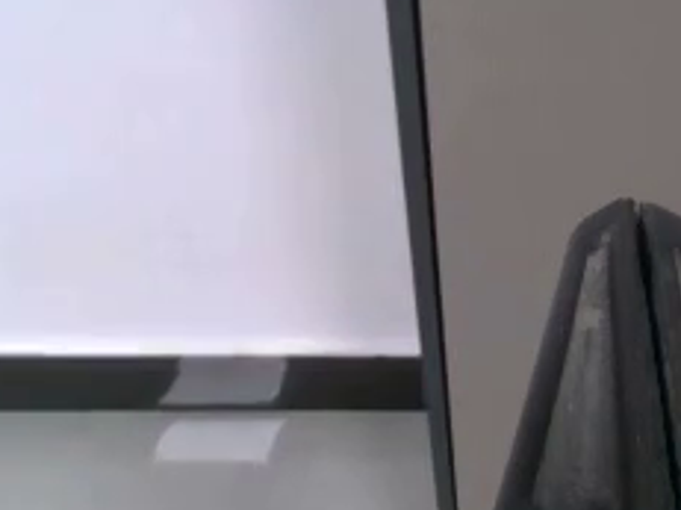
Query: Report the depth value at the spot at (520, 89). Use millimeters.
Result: approximately 309 mm
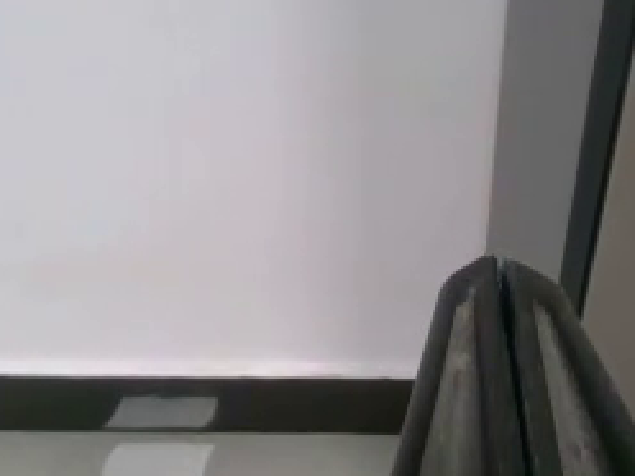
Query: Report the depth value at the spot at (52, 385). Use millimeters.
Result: approximately 576 mm
